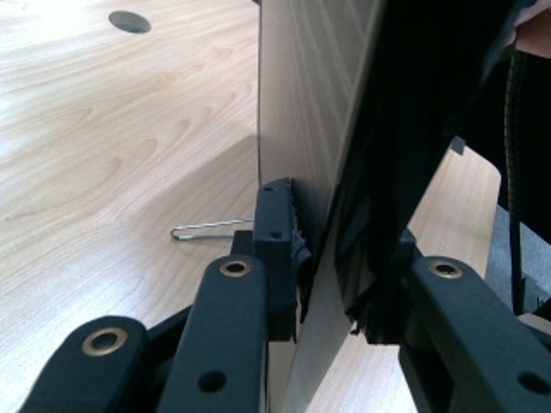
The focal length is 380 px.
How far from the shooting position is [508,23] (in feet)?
0.149

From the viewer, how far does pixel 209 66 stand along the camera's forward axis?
18.22 inches

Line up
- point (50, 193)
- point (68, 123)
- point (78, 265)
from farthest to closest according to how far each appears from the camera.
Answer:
point (68, 123), point (50, 193), point (78, 265)

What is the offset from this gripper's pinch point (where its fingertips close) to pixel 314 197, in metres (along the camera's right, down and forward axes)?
(-0.002, -0.004, -0.026)

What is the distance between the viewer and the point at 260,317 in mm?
63

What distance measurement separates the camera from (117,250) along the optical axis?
0.901ft

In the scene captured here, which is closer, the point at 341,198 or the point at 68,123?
the point at 341,198

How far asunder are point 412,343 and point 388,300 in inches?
0.40

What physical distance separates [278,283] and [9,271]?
0.234 m

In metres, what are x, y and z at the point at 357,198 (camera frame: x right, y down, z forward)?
(0.015, -0.001, 0.067)

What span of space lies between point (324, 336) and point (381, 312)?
2.0 cm

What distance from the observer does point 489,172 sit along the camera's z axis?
54.7 cm

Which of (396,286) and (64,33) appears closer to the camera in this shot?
(396,286)

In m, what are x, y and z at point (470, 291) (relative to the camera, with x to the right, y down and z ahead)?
(0.036, 0.016, 0.069)

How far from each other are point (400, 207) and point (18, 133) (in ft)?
1.116

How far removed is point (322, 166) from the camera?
0.251 ft

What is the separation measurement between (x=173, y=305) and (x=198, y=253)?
48 millimetres

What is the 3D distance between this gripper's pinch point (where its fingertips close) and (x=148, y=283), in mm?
194

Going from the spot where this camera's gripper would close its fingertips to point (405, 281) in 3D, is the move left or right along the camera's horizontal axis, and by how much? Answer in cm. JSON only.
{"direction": "right", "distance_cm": 1.7}

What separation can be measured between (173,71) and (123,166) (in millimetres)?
162

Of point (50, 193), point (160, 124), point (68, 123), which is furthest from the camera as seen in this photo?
point (160, 124)

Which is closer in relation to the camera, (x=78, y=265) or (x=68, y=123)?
(x=78, y=265)

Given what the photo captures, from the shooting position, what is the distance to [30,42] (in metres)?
0.378

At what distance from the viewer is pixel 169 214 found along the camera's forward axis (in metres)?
0.310

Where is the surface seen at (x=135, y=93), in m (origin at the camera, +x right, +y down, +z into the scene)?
(-0.144, -0.116, 0.385)

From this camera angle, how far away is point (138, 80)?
0.401 metres

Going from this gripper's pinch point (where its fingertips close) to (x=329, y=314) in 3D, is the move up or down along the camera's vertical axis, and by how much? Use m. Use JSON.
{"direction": "down", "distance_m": 0.024}
